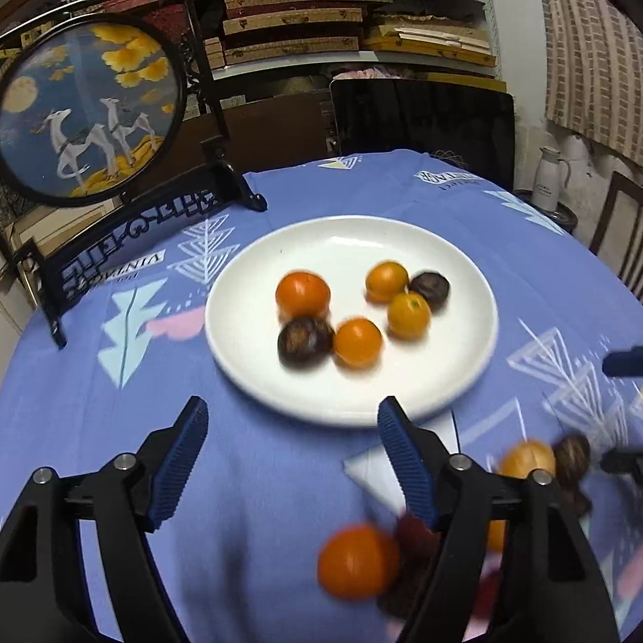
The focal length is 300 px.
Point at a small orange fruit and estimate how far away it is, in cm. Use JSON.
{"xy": [358, 338], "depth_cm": 21.1}
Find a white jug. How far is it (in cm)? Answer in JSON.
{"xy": [539, 197], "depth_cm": 95.4}
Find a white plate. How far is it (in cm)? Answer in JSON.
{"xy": [426, 374], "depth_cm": 21.5}
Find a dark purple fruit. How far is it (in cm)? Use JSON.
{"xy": [432, 287], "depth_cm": 24.8}
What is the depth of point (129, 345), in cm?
29.9
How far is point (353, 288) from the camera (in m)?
0.294
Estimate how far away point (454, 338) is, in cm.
23.2
